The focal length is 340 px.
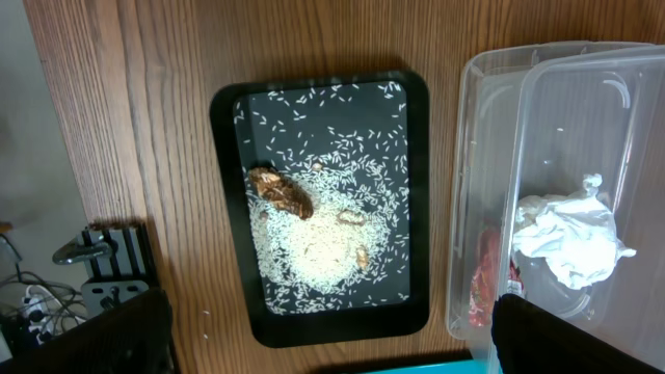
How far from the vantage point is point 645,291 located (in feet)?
1.310

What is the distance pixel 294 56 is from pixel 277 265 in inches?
8.47

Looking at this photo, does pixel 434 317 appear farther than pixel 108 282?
Yes

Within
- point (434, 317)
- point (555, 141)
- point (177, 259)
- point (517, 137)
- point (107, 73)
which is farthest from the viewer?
point (434, 317)

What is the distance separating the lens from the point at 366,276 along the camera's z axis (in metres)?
0.378

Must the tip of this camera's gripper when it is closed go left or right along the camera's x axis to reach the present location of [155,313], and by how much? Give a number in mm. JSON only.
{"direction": "left", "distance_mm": 46}

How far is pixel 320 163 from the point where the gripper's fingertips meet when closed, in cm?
24.6

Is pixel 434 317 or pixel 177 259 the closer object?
pixel 177 259

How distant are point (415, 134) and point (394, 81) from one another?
55 millimetres

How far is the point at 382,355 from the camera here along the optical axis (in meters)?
0.415

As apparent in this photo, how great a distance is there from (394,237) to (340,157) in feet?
0.350

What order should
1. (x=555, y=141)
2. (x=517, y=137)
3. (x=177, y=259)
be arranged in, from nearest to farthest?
(x=517, y=137)
(x=555, y=141)
(x=177, y=259)

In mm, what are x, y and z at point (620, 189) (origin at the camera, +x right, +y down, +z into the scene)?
(305, 2, 356)

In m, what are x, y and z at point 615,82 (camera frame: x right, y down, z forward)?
(0.272, -0.102, 0.323)

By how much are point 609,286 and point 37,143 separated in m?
1.305

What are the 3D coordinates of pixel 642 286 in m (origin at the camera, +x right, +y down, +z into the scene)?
(0.366, 0.117, 0.397)

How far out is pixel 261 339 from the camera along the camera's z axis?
387 millimetres

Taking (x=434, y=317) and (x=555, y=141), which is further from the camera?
(x=434, y=317)

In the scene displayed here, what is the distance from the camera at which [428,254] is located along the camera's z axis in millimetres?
373

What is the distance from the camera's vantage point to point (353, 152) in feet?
1.091

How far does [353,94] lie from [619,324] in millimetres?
434

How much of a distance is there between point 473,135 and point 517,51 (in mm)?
85

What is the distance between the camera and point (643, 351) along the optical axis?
429 mm

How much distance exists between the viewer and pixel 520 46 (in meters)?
0.313

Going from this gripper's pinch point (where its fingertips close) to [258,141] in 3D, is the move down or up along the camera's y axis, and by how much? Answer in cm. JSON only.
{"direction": "up", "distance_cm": 7.8}

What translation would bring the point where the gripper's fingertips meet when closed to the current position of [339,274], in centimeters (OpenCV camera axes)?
(0.6, 6.3, 28.0)

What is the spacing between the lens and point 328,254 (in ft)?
1.200
